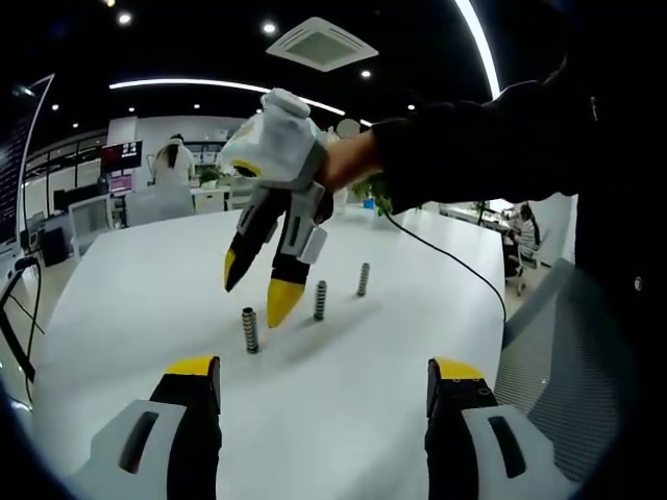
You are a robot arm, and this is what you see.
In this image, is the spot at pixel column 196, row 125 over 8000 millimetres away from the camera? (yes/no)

no

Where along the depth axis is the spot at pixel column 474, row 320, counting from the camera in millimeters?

314 millimetres

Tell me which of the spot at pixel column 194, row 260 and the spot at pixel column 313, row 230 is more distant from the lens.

the spot at pixel column 194, row 260

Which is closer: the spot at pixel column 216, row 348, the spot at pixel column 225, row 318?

the spot at pixel column 216, row 348

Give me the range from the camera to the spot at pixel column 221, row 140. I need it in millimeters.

4383 millimetres

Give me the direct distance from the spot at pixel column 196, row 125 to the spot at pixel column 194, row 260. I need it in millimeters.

5401 millimetres

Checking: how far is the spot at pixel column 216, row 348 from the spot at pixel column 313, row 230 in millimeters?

182 millimetres

